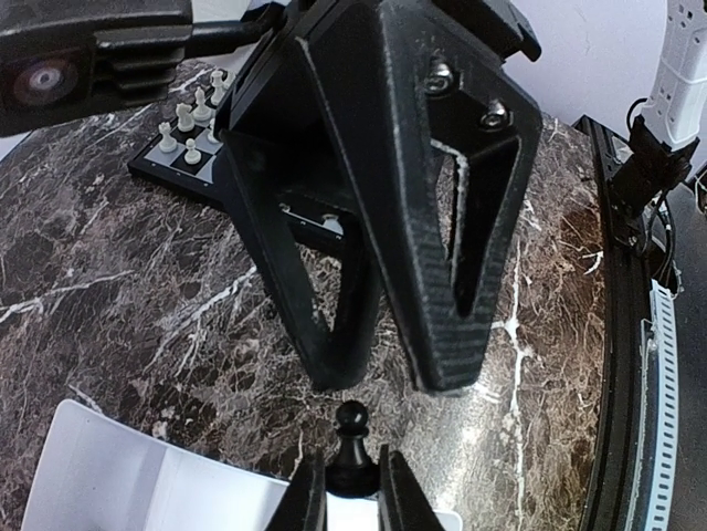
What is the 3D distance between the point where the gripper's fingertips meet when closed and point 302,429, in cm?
16.2

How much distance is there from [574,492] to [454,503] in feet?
0.37

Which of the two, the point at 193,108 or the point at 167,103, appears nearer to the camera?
the point at 193,108

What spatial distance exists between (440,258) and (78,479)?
275mm

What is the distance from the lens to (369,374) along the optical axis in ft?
0.88

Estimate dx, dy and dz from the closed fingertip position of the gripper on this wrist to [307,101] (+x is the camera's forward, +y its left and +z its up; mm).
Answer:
(5, 13, 100)

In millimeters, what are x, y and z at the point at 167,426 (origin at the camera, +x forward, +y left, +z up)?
(225, 121, -109)

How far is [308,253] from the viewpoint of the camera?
31.4 cm

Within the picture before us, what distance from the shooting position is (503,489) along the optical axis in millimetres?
232

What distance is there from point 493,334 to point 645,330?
0.21m

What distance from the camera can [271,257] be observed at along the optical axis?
105mm

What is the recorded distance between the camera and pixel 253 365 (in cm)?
25.9

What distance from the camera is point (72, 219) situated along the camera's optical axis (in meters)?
0.29

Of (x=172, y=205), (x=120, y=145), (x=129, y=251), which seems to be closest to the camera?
(x=129, y=251)

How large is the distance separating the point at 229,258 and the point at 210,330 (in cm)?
6.4

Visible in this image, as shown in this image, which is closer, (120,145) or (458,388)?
(458,388)

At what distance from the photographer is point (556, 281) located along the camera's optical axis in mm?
340

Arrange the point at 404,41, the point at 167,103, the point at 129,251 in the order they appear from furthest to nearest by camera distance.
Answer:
the point at 167,103 > the point at 129,251 > the point at 404,41

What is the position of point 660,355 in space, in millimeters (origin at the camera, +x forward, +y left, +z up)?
(309, -348, -98)

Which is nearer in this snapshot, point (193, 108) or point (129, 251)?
point (129, 251)

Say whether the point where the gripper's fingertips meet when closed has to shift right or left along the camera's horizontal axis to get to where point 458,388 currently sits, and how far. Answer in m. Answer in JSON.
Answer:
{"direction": "right", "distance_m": 0.021}

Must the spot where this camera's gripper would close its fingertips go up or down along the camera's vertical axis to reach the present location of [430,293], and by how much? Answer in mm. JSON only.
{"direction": "up", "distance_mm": 49}

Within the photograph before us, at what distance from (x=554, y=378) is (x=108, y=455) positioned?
353mm

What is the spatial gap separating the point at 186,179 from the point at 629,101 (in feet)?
2.34

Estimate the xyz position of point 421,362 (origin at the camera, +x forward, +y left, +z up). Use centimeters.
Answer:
(7.0, -1.5, -1.8)

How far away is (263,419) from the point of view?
24.0 cm

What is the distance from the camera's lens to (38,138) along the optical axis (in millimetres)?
343
